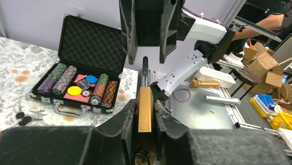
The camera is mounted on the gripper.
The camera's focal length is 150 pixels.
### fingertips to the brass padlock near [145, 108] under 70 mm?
yep

